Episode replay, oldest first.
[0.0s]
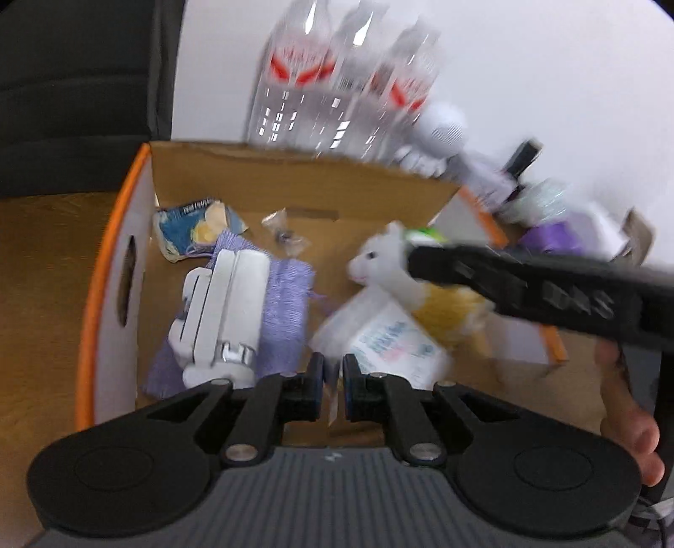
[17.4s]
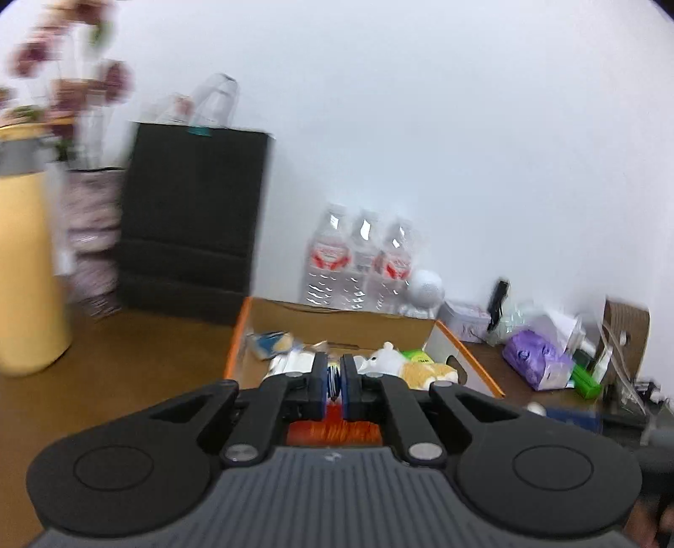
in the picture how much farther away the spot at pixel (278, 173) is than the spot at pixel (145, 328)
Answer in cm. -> 12.1
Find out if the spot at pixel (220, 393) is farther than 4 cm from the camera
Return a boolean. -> true
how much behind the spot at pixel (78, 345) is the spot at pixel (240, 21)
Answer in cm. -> 9.1
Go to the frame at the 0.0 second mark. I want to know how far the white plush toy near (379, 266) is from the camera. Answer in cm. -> 25.1
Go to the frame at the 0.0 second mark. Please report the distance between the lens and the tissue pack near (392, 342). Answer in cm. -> 20.4
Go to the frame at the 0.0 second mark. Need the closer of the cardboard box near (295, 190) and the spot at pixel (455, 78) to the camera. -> cardboard box near (295, 190)
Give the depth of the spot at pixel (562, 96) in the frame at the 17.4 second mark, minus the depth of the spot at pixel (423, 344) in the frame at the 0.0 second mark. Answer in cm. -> 34.3
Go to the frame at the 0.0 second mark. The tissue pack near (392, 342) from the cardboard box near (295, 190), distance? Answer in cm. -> 16.9
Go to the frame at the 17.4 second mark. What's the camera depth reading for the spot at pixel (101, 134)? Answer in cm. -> 47.1
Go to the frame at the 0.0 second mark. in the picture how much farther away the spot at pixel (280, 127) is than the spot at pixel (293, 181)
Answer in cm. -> 5.6
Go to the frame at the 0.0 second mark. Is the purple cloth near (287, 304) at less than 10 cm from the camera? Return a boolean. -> false
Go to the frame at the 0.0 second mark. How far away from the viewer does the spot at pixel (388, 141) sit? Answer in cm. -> 38.3
